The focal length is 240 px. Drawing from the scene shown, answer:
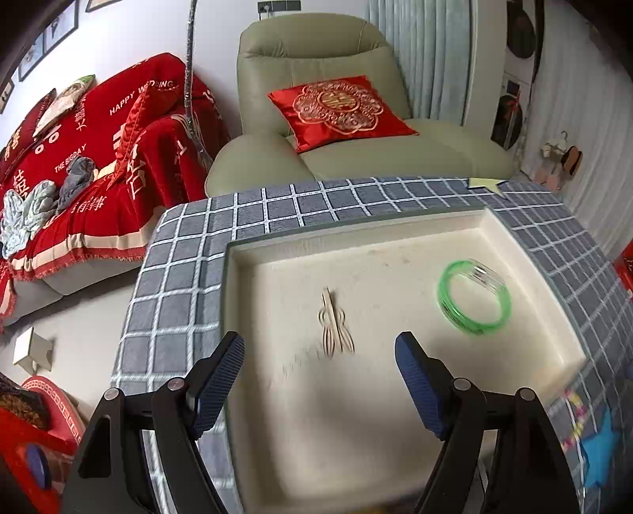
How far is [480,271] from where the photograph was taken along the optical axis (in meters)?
0.209

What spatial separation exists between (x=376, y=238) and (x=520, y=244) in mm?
166

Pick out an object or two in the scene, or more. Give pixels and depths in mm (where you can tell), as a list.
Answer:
- red wedding throw [99,132]
- pale green leather armchair [356,119]: 669 mm
- red embroidered cushion [336,109]: 670 mm

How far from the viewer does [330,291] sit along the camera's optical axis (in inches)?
8.08

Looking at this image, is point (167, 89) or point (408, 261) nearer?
point (408, 261)

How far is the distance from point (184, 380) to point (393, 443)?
13.2 cm

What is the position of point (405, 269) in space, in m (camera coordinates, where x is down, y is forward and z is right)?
(-0.001, 0.217, 0.080)

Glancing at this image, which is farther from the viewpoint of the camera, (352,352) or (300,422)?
(352,352)

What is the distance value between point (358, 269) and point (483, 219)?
17.4 centimetres

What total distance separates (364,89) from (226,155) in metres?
0.591

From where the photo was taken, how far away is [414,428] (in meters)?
0.129

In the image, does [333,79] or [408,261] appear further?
[333,79]

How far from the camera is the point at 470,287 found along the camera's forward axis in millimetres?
200

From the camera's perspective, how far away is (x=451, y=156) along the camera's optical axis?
594mm

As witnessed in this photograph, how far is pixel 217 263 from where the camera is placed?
23.8cm

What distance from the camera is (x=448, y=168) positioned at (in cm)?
56.3

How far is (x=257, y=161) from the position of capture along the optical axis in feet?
1.746

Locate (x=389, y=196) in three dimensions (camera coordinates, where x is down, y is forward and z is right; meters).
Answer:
(-0.099, 0.308, 0.093)
